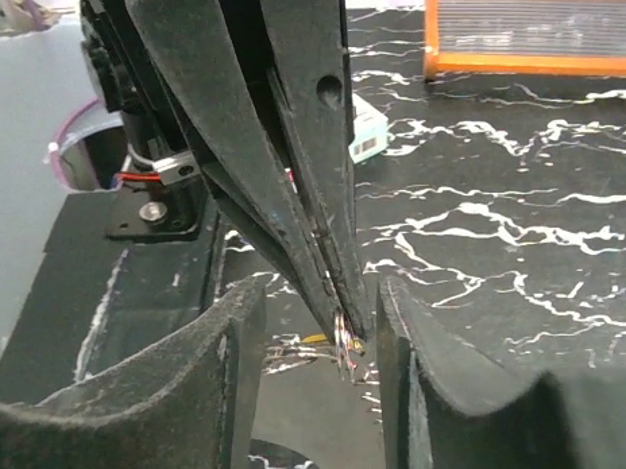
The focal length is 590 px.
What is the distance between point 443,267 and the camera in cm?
39.7

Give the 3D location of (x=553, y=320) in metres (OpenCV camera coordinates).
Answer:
(0.151, 0.054, 0.359)

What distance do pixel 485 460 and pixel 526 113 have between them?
0.514 metres

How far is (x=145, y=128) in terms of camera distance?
45.3 centimetres

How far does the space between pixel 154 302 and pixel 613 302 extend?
0.300 m

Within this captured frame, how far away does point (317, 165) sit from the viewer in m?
0.172

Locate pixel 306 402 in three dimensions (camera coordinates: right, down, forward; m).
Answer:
(-0.003, 0.095, 0.335)

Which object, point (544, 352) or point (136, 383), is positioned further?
point (544, 352)

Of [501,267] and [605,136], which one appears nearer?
[501,267]

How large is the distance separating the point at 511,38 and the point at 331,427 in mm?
457

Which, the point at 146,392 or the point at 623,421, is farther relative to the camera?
the point at 146,392

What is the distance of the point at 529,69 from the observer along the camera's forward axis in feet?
1.736

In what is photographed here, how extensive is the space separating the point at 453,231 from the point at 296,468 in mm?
200

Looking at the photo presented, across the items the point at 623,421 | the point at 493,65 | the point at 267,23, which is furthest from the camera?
the point at 493,65

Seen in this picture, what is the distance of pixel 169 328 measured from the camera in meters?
0.382

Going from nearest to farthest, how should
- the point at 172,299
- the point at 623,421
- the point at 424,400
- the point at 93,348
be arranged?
1. the point at 623,421
2. the point at 424,400
3. the point at 93,348
4. the point at 172,299

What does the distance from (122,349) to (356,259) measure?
241 mm

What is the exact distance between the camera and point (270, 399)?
34.0cm

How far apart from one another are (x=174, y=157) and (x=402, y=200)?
0.176 meters

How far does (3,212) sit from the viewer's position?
0.471 m

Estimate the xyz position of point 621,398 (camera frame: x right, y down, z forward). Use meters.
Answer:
(0.018, 0.009, 0.032)

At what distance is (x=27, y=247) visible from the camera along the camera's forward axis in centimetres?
44.1

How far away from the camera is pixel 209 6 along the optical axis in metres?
0.147
